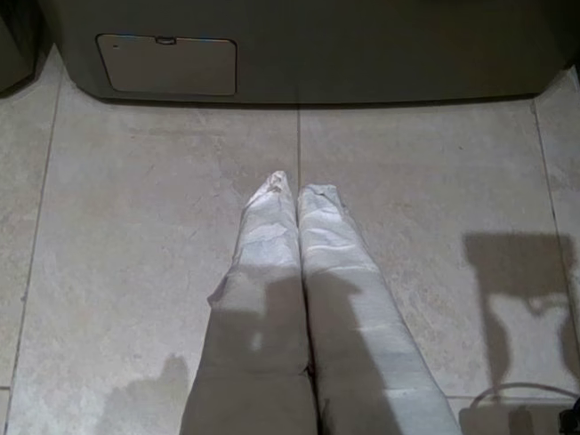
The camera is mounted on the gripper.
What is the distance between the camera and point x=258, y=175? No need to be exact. approx. 775 mm
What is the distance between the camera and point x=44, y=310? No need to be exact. approx. 672 mm
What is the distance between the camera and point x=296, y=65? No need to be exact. approx. 711 mm
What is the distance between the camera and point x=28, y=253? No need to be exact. approx. 696 mm
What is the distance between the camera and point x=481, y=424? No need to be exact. approx. 671 mm
